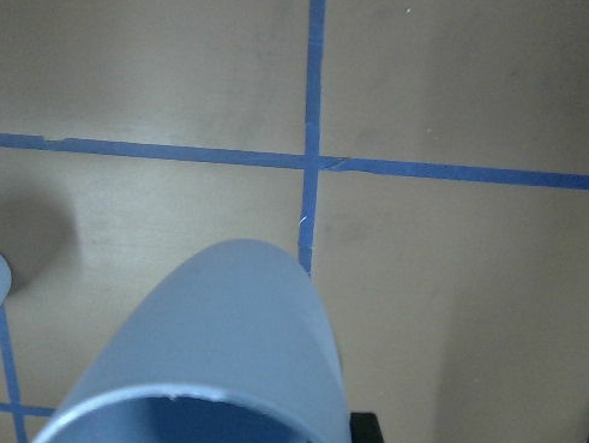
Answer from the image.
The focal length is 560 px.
Of the spot at (101,243) and the spot at (355,4), the more distant from the viewpoint is the spot at (101,243).
By my estimate, the spot at (445,64) is 351mm from the camera.
The spot at (562,317) lies at roughly 397mm from the camera.
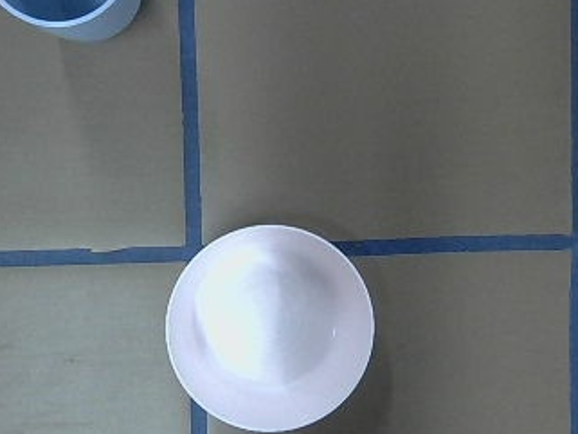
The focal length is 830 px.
By my estimate, the spot at (359,361) is 483mm from the camera.
The spot at (350,103) lies at roughly 518mm from the camera.
